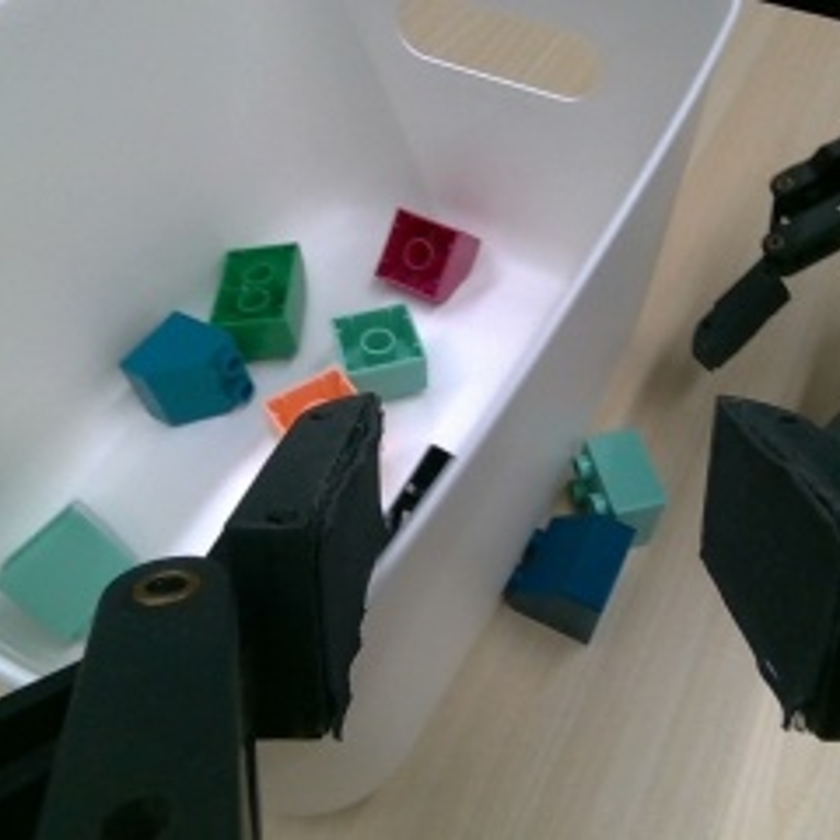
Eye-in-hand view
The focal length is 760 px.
[INFO] the green square brick @ (x=264, y=281) real width: 4 centimetres
[INFO] depth of the white bin: 23 centimetres
